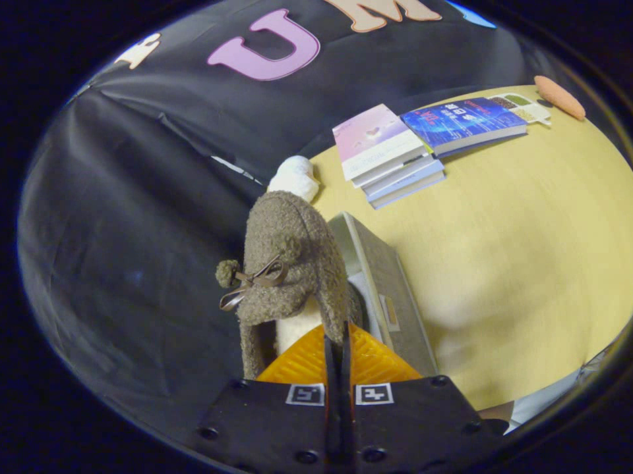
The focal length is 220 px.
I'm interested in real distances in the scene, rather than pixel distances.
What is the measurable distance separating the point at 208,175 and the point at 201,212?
0.171m

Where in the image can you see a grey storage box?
[390,289]

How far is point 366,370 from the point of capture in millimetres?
81

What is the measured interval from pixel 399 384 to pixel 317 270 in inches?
3.55

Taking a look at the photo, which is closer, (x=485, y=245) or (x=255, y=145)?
(x=485, y=245)

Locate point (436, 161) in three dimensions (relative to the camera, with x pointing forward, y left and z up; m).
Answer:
(0.332, -0.215, 0.164)

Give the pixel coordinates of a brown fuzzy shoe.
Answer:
[288, 263]

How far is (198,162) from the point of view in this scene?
0.670m

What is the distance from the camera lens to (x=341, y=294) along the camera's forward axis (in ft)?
0.435

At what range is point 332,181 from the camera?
1.827 feet

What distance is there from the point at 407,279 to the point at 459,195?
0.648 feet

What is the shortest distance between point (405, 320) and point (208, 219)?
2.217 ft

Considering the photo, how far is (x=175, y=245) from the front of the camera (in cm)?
54.9

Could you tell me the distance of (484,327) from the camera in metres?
0.212

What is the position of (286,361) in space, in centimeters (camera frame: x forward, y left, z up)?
(9.3, 1.7, -7.2)

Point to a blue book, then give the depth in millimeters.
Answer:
[463,124], 304 millimeters

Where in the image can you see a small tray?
(525,106)

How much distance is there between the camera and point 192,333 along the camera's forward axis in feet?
1.635

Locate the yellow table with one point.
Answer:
(525, 250)

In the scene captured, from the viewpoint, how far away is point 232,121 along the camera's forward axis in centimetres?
63.6

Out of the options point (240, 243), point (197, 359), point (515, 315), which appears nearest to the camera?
point (515, 315)

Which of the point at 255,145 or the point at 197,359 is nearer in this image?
the point at 197,359
